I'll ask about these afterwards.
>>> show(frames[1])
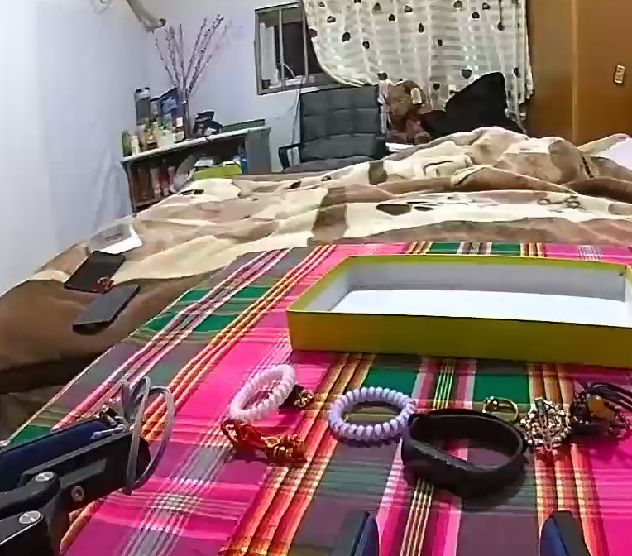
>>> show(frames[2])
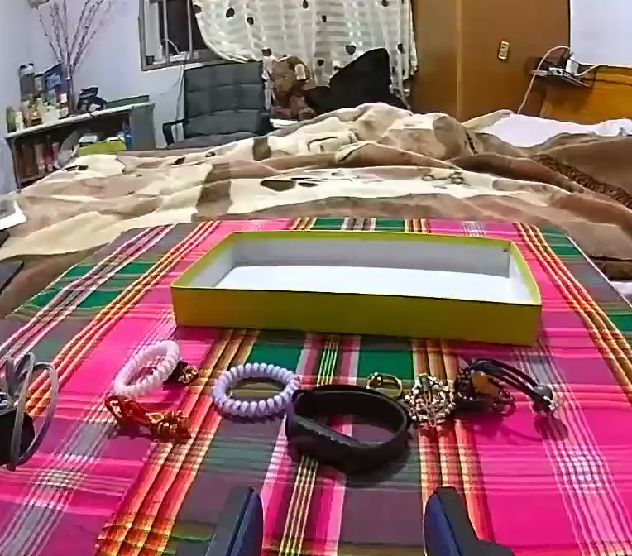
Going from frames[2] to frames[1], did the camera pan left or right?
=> left
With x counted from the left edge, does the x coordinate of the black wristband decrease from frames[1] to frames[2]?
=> yes
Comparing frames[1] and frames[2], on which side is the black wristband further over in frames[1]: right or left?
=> right
